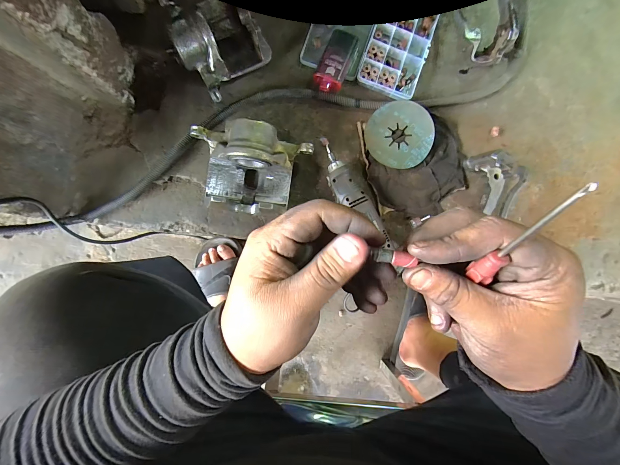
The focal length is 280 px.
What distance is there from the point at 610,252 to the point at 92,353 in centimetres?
75.8

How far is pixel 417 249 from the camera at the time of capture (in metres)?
0.146

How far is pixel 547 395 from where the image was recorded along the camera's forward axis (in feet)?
0.490

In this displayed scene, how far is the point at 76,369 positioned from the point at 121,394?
0.289ft

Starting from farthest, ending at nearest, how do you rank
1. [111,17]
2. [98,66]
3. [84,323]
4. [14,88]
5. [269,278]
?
[111,17] > [98,66] > [14,88] > [84,323] > [269,278]

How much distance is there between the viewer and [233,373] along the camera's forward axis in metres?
0.154

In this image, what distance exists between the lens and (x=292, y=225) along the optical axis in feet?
0.494

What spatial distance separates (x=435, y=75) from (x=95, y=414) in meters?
0.604

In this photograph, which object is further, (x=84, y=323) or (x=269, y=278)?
(x=84, y=323)

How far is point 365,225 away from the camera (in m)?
0.152

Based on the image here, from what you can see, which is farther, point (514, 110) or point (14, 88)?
point (514, 110)

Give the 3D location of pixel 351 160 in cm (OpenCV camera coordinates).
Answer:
(7.0, -12.1, 47.0)

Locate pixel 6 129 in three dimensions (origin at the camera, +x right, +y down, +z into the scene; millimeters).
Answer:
(-351, -119, 323)

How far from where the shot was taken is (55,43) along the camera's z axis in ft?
1.015

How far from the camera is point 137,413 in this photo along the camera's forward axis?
163 millimetres

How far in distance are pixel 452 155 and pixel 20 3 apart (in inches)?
22.00

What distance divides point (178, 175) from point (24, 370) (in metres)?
0.311

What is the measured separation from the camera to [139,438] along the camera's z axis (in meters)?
0.165

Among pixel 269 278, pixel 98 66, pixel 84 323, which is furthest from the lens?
pixel 98 66

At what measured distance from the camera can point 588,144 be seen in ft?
1.682

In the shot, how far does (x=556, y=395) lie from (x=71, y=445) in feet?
0.889

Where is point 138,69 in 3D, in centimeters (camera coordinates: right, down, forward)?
(-28.4, -26.9, 46.2)

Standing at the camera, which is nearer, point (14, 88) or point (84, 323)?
point (84, 323)
